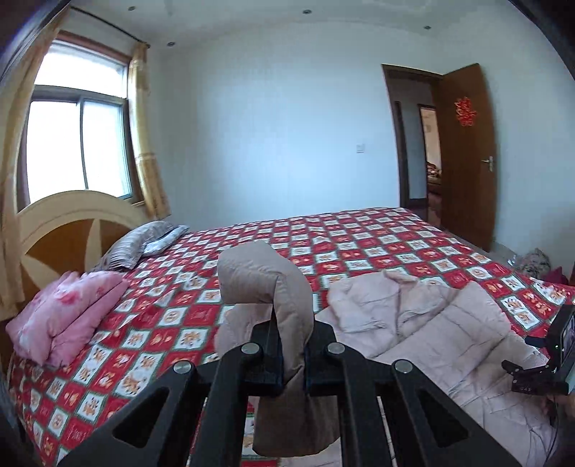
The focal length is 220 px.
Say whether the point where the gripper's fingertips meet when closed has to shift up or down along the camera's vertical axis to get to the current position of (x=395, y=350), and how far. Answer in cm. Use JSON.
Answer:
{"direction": "down", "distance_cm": 15.5}

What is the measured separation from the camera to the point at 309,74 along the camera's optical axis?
1766 millimetres

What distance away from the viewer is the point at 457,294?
406 millimetres

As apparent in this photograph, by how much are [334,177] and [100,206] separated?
2.096 metres

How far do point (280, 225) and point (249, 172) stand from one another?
3.611 ft

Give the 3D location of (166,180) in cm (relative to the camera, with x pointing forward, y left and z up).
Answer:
(212.2, 137.6, 75.2)

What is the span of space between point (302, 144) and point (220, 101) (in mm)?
989

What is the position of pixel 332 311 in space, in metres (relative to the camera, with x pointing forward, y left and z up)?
(0.471, -0.096, -0.142)

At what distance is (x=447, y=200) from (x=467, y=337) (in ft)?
9.028

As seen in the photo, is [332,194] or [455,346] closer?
[455,346]

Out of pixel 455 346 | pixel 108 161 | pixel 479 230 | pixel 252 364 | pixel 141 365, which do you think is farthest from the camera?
pixel 479 230

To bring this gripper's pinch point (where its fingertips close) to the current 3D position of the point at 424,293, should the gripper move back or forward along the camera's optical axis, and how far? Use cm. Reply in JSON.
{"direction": "forward", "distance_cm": 31.8}

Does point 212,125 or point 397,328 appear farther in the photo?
point 212,125

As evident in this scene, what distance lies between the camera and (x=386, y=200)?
2271mm

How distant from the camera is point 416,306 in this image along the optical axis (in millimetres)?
431

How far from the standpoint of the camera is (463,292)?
394 mm

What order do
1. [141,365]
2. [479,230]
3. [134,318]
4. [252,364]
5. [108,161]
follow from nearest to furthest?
[252,364] → [141,365] → [134,318] → [108,161] → [479,230]

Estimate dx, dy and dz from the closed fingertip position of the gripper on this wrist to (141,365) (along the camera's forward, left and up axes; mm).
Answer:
(249, 350, -243)

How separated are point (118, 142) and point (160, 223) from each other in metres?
0.950

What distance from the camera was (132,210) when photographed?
53.47 inches

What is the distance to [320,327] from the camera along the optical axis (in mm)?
101

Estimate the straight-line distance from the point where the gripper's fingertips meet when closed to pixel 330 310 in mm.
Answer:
373

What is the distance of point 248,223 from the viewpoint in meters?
1.483

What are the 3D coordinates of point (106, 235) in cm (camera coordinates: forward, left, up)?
(107.9, 120.0, 8.3)

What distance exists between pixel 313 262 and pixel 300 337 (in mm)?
711

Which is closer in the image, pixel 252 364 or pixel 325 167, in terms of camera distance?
pixel 252 364

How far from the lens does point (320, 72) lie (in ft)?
5.756
